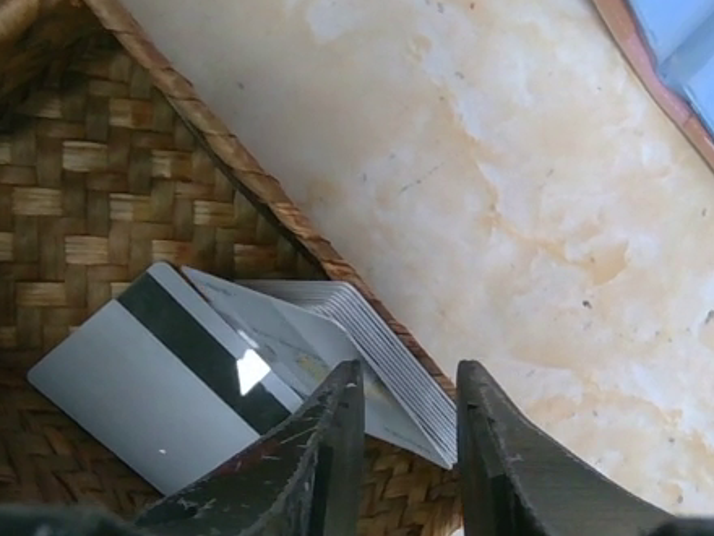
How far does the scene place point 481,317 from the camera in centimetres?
25.4

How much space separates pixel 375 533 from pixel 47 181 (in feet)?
0.456

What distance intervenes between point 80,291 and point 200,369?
1.70 inches

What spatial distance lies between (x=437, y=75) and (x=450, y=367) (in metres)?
0.104

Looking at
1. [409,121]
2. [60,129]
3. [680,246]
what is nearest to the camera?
[60,129]

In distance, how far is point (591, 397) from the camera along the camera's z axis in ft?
0.894

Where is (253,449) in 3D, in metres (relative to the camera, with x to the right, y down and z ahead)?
(-0.014, 0.024, 0.097)

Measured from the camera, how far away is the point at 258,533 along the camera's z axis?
62 mm

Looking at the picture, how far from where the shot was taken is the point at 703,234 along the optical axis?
0.269m

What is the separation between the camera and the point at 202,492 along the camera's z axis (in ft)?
0.264

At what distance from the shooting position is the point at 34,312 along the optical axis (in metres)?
0.219

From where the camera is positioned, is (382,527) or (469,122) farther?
(469,122)

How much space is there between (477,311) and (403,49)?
0.311 ft

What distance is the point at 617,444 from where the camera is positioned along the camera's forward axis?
0.918ft

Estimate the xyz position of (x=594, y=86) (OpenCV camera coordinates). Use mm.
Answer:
(86, -65, 245)

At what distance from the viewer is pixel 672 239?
0.872 feet

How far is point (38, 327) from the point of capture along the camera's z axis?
22.0cm

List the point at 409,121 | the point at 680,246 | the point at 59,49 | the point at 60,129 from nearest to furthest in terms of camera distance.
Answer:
1. the point at 59,49
2. the point at 60,129
3. the point at 409,121
4. the point at 680,246

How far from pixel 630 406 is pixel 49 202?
22.5cm

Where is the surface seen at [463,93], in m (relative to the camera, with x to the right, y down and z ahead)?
(0.036, -0.059, 0.236)

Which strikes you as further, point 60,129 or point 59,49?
point 60,129

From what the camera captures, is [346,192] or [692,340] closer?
[346,192]

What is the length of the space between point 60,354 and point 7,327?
0.017m
